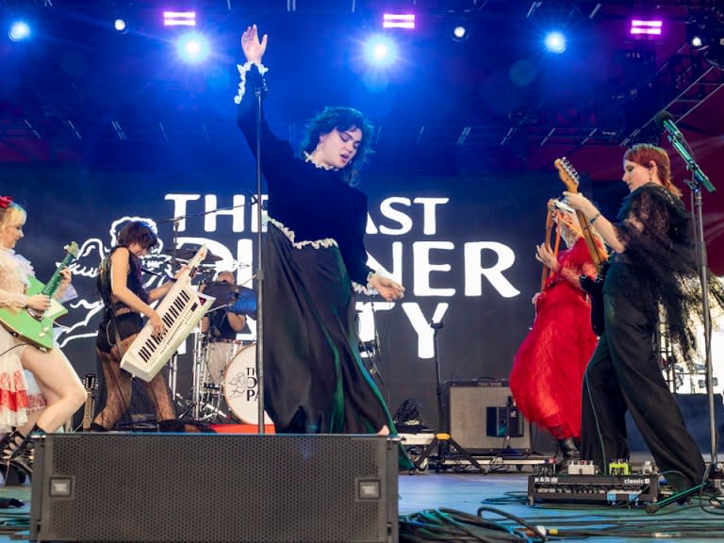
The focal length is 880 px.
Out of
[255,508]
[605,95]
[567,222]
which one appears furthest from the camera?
[605,95]

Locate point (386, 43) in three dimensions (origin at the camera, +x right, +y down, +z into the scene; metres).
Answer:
(0.32, -3.06, 11.89)

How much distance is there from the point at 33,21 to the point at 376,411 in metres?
9.12

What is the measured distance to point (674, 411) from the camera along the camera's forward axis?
438 centimetres

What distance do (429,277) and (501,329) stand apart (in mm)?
1310

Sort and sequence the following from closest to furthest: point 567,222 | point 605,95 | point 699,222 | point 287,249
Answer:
point 287,249
point 699,222
point 567,222
point 605,95

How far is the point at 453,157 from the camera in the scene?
1400 centimetres

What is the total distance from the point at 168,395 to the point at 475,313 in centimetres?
699

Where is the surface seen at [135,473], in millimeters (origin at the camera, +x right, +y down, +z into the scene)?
(-605, 540, 2334)

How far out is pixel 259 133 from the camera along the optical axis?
4.02 metres

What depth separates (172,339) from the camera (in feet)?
21.7

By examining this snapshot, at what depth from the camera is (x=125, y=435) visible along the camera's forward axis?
7.67 feet

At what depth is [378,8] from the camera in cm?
1199

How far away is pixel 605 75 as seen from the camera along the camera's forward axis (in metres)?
12.1

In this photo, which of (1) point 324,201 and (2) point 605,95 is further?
(2) point 605,95

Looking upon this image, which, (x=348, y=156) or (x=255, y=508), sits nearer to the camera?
(x=255, y=508)

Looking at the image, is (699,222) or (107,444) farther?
(699,222)

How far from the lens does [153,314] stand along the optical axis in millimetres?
6451

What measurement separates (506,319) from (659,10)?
4721 mm

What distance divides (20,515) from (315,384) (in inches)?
52.6

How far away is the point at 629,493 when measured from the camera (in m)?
4.11

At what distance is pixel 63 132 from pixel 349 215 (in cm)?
1010

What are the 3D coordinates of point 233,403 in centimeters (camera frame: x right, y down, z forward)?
(-139, 142, 945)
